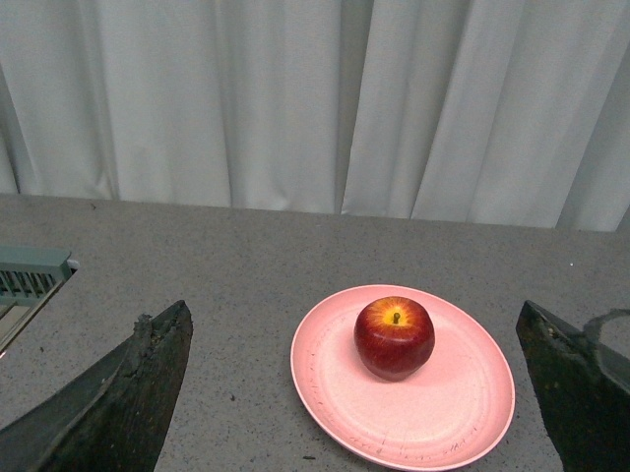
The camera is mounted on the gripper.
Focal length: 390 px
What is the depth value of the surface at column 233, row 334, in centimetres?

Maybe 45.6 centimetres.

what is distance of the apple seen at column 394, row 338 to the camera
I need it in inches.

Close to 14.6 inches.

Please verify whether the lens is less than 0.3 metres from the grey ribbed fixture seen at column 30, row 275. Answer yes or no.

No.

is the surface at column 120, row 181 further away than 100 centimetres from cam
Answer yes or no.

No.

